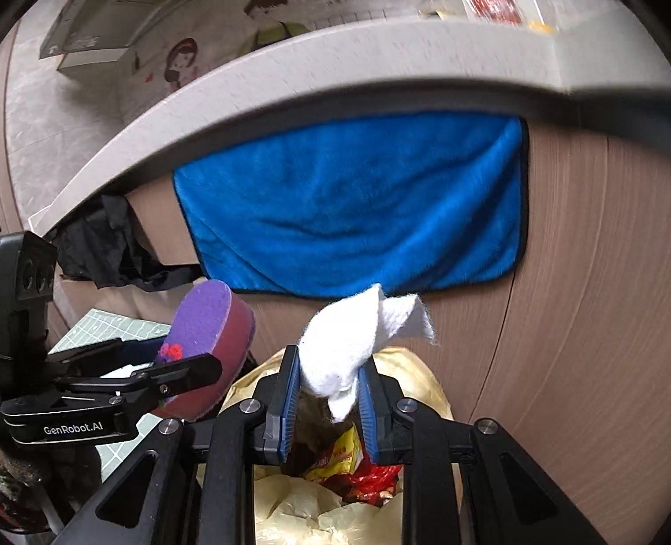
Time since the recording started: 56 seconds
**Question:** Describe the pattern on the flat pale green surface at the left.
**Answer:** It has a grid of thin white lines.

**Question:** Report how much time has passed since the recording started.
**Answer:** 56 seconds have passed since the recording started.

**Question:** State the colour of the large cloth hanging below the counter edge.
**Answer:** The large hanging cloth is bright blue with a dark border.

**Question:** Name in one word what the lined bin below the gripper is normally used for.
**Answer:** Rubbish

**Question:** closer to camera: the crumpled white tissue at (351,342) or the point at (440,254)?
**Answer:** The crumpled white tissue at (351,342)

